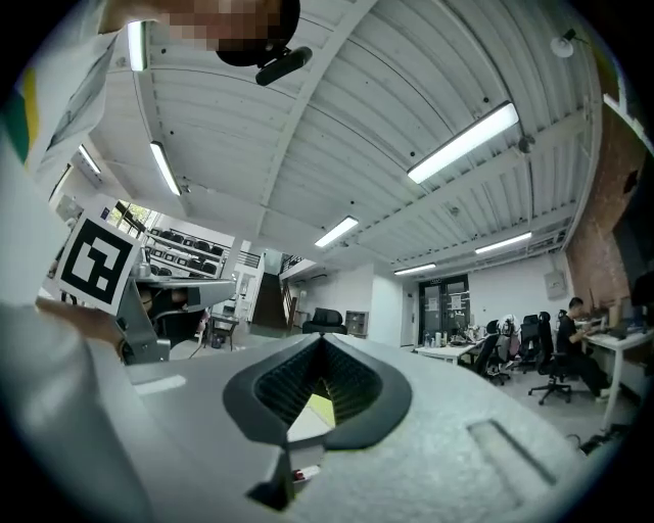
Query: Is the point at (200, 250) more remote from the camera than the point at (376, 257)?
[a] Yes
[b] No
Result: [b] No
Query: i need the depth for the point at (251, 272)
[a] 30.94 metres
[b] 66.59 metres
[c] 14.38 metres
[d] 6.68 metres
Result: [d] 6.68 metres
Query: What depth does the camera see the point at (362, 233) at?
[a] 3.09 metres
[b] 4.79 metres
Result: [a] 3.09 metres
